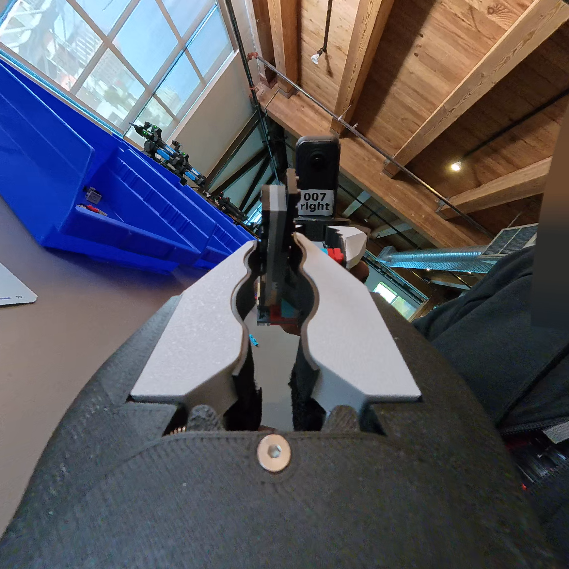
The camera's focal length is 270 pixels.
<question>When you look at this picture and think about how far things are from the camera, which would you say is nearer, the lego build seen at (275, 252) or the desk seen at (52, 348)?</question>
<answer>lego build</answer>
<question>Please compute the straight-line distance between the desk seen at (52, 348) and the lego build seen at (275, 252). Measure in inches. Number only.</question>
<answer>6.3</answer>
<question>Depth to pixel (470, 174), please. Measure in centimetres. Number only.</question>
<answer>391.4</answer>
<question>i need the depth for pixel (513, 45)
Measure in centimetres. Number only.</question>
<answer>197.2</answer>
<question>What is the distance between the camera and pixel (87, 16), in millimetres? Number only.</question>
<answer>2208</answer>
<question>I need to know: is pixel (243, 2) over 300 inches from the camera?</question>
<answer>no</answer>
